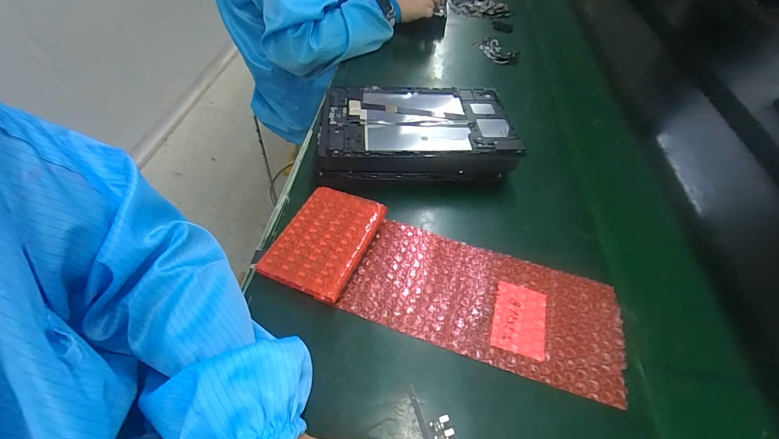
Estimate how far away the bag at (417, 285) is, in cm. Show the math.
Edge pixels: (279, 233), (625, 357)
Actual span ~ 37.3 cm
Span in pixels = sqrt((625 - 279)**2 + (357 - 233)**2) = 368 px
Focal length ~ 340 px
Depth = focal length * actual span / span in pixels = 340 * 37.3 / 368 = 34.5 cm
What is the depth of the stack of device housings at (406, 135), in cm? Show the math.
Edge pixels: (316, 143), (521, 139)
Actual span ~ 27.6 cm
Span in pixels = sqrt((521 - 316)**2 + (143 - 139)**2) = 205 px
Depth = focal length * actual span / span in pixels = 340 * 27.6 / 205 = 45.8 cm
